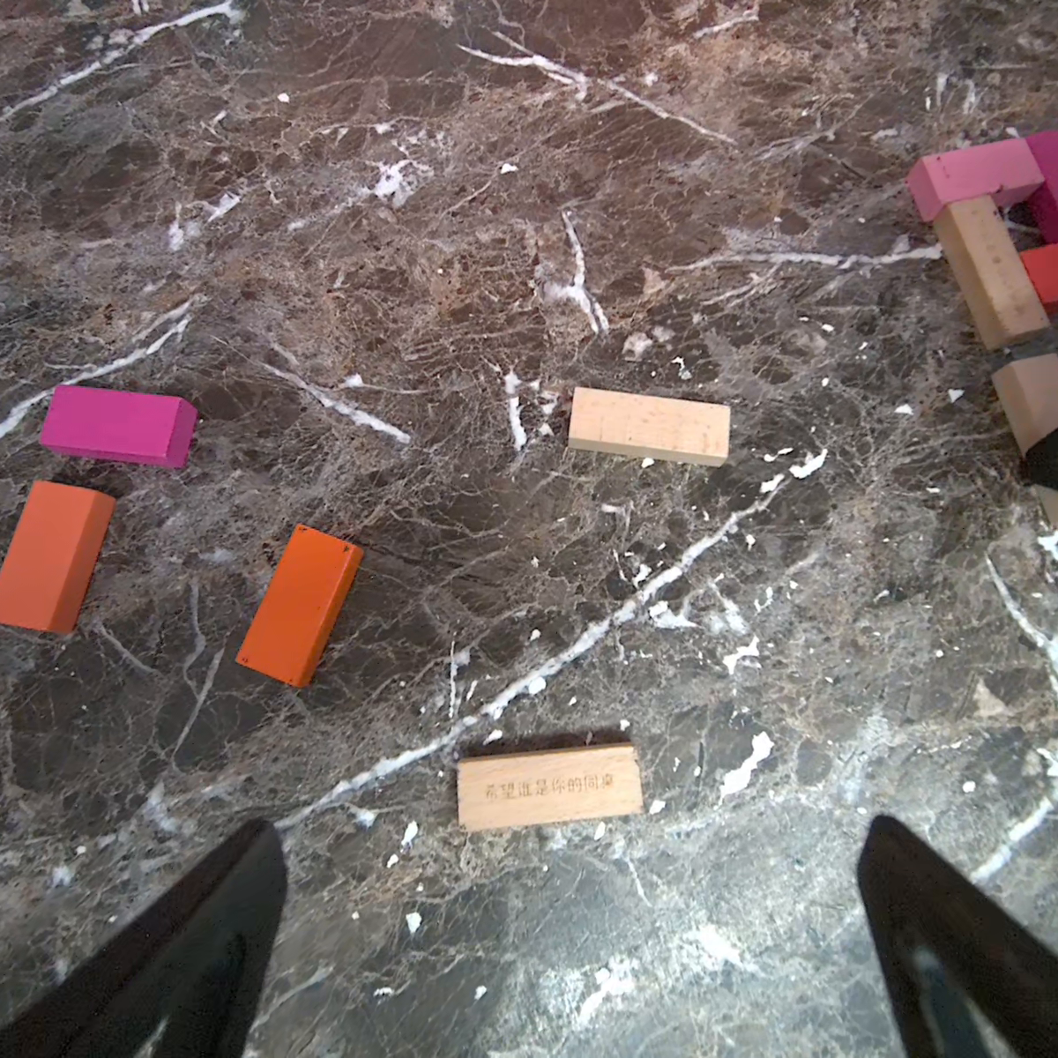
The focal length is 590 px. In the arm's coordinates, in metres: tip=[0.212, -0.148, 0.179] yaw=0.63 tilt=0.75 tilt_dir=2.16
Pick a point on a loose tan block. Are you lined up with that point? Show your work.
Loose tan block: at (548, 789)
Where the gripper would land, going straight down: (552, 757)
Gap right in the image ≈ -0.002 m
Gap up in the image ≈ -0.012 m
Image right, in the arm's axes = (cos(yaw), sin(yaw)) = (cos(0.63), sin(0.63)) = (0.808, 0.589)
Image up, in the arm's axes = (-sin(yaw), cos(yaw)) = (-0.589, 0.808)
Move = gap right * image right + gap up * image up = -0.002 * (0.808, 0.589) + (-0.012) * (-0.589, 0.808) = (0.005, -0.011) m
Target = tip + move = (0.212, -0.148) + (0.005, -0.011) = (0.217, -0.159) m
Distance to move = sqrt(0.005^2 + (-0.011)^2) = 0.012 m
Lined up (within 0.02 m)? 0.012 < 0.02, so yes
